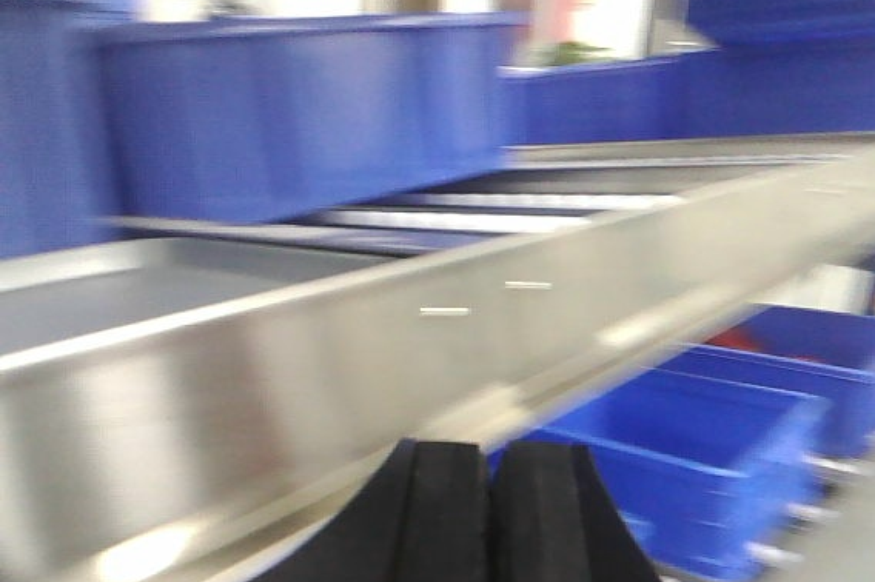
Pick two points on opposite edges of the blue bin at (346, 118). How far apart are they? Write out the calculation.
True size ≈ 40.2 cm
Edge pixels: (113, 123), (502, 115)
Size in pixels = sqrt((502 - 113)^2 + (123 - 115)^2) = 389 px
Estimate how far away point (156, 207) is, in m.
0.65
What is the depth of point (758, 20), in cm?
102.8
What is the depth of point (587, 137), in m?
1.38
